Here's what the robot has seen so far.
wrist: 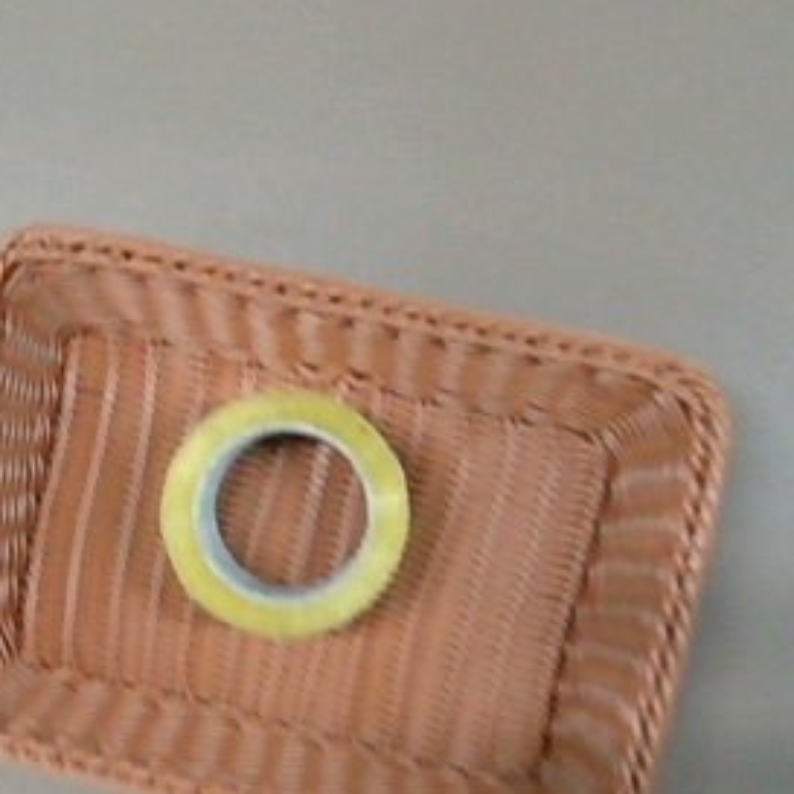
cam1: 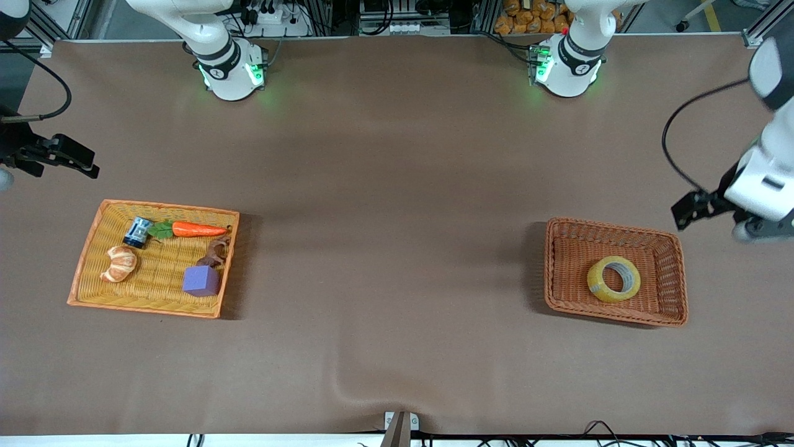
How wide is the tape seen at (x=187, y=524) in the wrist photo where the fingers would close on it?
For the tape seen at (x=187, y=524) in the wrist photo, the width is 11.9 cm.

